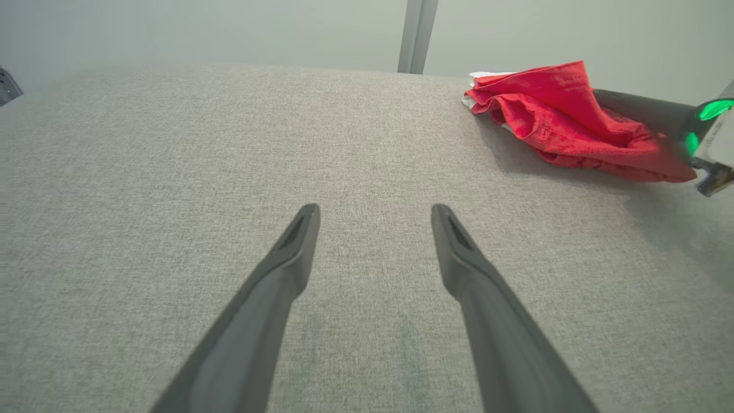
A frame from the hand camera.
Input: Which one is closer to the lens, the point at 334,31 or the garment at 551,115, in this image?
Output: garment at 551,115
Input: Which one is closer to the lens, the point at 366,303 or the point at 175,71, in this image?
Output: point at 366,303
Input: Which one is closer to the lens, the point at 545,105 or the point at 511,273, in this image?
Output: point at 511,273
